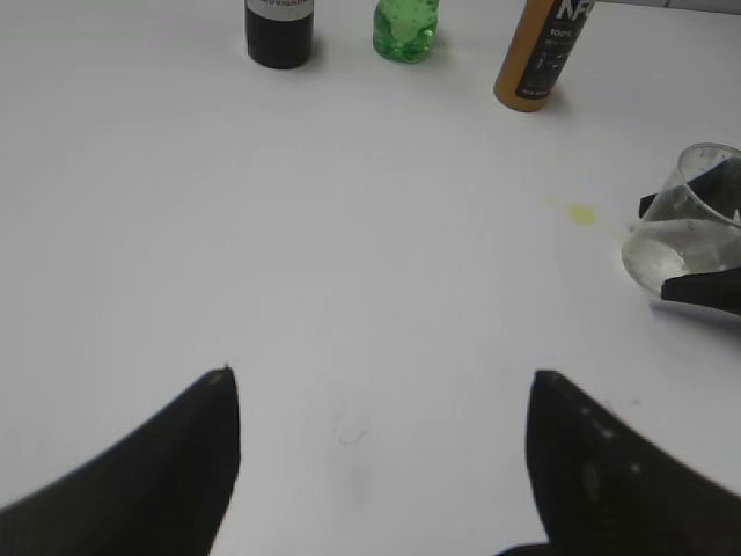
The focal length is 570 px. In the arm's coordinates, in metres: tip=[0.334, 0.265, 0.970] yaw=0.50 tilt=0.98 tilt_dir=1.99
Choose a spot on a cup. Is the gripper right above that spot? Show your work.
Cup: at (687, 227)
Spot straight below the gripper: below the image
Error right in the image: about 0.211 m
Error up in the image: about 0.183 m
Image right, in the arm's axes = (cos(yaw), sin(yaw)) = (cos(0.50), sin(0.50)) = (0.878, 0.479)
Image up, in the arm's axes = (-sin(yaw), cos(yaw)) = (-0.479, 0.878)
Move = error right * image right + error up * image up = 0.211 * (0.878, 0.479) + 0.183 * (-0.479, 0.878) = (0.098, 0.262) m
Goal = tip + move = (0.334, 0.265) + (0.098, 0.262) = (0.432, 0.527) m
Distance to move = sqrt(0.098^2 + 0.262^2) = 0.280 m
Lined up (within 0.02 m)? 0.280 >= 0.02, so no
